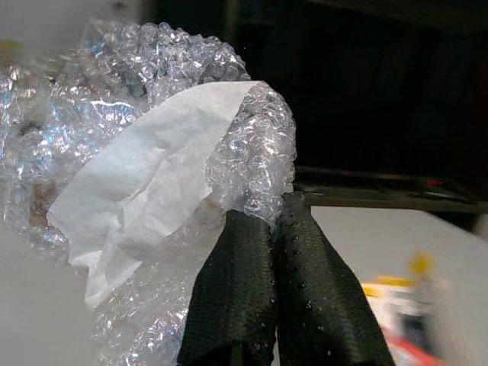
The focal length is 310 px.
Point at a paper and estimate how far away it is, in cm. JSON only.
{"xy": [136, 192], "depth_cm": 11.7}
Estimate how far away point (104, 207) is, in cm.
12.0
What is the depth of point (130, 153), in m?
0.115
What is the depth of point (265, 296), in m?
0.058
